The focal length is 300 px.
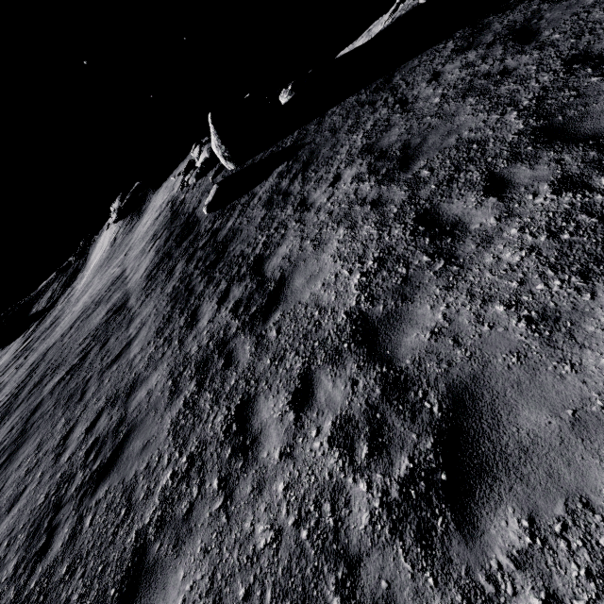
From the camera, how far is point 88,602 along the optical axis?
12.3 ft

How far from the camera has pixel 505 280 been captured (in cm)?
339

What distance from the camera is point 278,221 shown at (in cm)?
844

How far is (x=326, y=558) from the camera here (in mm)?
2611

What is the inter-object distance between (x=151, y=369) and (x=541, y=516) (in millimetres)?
7204

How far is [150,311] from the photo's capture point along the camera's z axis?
31.9 feet

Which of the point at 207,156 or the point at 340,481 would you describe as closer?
the point at 340,481

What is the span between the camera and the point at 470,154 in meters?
5.29

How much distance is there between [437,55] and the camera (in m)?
9.08

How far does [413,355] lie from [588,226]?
2299 mm

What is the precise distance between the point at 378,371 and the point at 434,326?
84 centimetres

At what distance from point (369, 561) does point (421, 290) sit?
2921 mm

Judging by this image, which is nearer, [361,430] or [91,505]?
[361,430]

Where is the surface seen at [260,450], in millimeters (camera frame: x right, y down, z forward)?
(-526, 1863, 3785)

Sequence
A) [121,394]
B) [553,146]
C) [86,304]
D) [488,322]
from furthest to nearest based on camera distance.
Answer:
[86,304]
[121,394]
[553,146]
[488,322]

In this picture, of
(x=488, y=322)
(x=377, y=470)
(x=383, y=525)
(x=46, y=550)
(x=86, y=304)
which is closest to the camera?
(x=383, y=525)

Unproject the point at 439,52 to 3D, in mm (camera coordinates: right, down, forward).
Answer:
(4149, -7542, 9125)

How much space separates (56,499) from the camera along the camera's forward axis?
5707 millimetres

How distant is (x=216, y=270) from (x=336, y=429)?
21.8 ft

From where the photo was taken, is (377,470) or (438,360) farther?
(438,360)

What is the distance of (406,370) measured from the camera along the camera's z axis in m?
3.37

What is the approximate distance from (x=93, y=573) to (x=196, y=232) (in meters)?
10.5

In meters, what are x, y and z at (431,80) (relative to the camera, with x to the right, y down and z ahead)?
(3.54, -6.03, 8.23)
